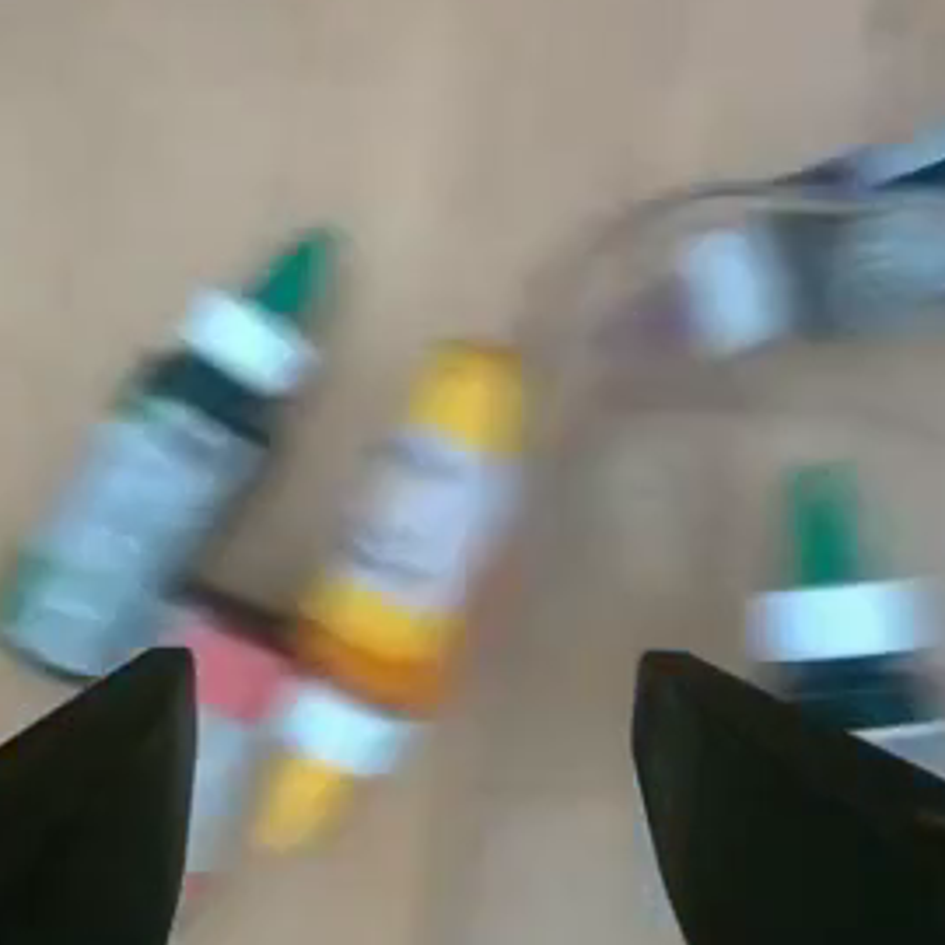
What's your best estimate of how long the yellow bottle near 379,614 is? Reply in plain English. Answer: Roughly 11.9 centimeters.
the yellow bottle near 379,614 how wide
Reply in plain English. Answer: Roughly 3.1 centimeters.
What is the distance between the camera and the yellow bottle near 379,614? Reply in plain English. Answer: Maybe 24.2 centimeters.
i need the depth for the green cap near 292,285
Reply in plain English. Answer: Looks like 26.3 centimeters.
